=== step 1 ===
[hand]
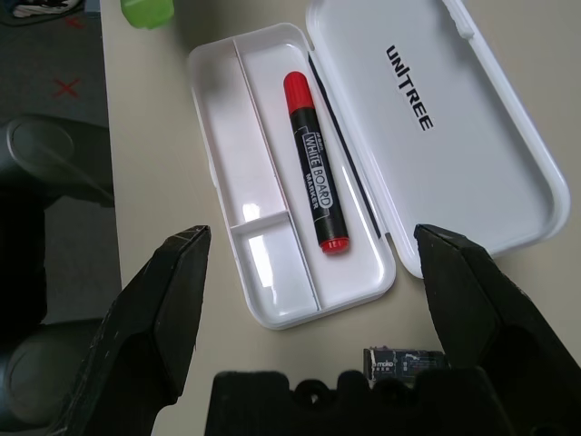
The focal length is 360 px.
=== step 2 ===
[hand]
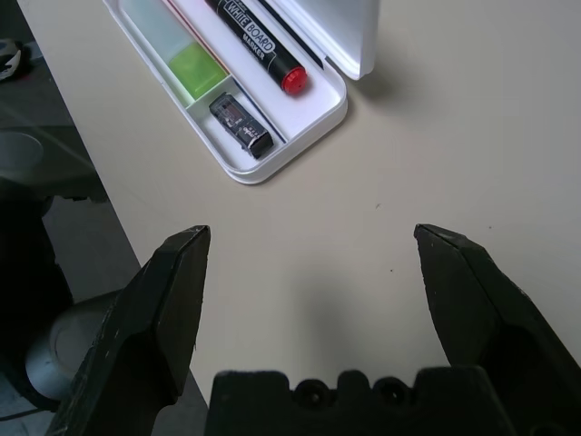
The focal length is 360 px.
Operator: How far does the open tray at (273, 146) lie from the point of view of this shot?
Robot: 21.3 centimeters.
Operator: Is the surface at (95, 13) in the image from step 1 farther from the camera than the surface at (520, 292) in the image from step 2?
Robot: Yes.
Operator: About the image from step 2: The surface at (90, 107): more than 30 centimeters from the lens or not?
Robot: No.
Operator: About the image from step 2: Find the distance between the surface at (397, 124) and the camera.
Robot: 20.5 centimeters.
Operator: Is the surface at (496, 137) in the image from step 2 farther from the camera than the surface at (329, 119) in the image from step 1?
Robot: No.
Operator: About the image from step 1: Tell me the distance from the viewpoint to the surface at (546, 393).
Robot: 6.7 centimeters.
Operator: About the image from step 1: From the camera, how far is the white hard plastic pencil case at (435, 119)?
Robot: 17.8 centimeters.
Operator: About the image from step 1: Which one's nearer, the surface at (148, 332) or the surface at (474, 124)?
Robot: The surface at (148, 332).
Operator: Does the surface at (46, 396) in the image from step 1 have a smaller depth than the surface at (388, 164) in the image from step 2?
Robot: No.
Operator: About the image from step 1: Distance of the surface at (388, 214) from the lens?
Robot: 20.5 centimeters.
